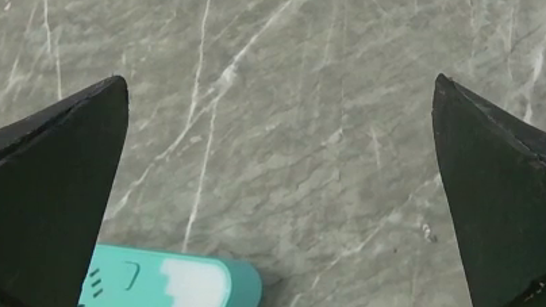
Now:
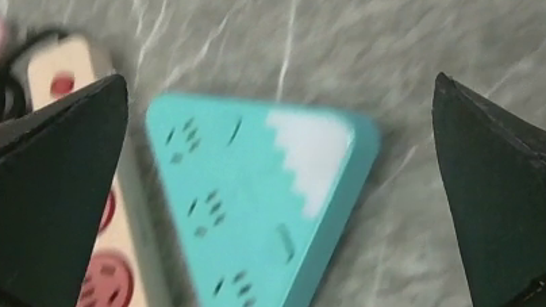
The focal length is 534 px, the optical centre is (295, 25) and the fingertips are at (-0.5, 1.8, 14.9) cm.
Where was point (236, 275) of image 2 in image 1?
out of view
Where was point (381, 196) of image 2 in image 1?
out of view
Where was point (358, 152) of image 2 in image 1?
[236, 300]
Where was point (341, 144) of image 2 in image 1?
[219, 292]
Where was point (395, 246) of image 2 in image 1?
out of view
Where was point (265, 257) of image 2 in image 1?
out of view
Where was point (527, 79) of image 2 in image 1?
[396, 230]
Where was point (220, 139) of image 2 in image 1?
[121, 286]
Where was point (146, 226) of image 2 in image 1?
out of view
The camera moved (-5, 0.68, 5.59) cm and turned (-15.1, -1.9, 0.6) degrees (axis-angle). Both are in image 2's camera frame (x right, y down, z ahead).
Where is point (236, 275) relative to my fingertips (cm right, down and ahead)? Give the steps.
In image 1: out of view, so can't triangulate
Estimated depth ≈ 25.8 cm
Right of the camera = (x − centre x) × depth ÷ focal length = (236 − 295) × 25.8 ÷ 534 = -2.9 cm
Down from the camera = (y − centre y) × depth ÷ focal length = (275 − 25) × 25.8 ÷ 534 = 12.1 cm
From the fingertips = (right, down, depth) − fingertips = (-2.9, 12.1, 25.8) − (-0.5, 1.8, 14.9) = (-2.4, 10.3, 10.9) cm
Between the fingers? no
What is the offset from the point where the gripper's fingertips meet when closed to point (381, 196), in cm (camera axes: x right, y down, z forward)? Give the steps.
In image 1: out of view, so can't triangulate
Estimated depth ≈ 28.1 cm
Right of the camera = (x − centre x) × depth ÷ focal length = (381 − 295) × 28.1 ÷ 534 = 4.5 cm
Down from the camera = (y − centre y) × depth ÷ focal length = (196 − 25) × 28.1 ÷ 534 = 9.0 cm
From the fingertips = (right, down, depth) − fingertips = (4.5, 9.0, 28.1) − (-0.5, 1.8, 14.9) = (5.0, 7.2, 13.2) cm
Between the fingers? no
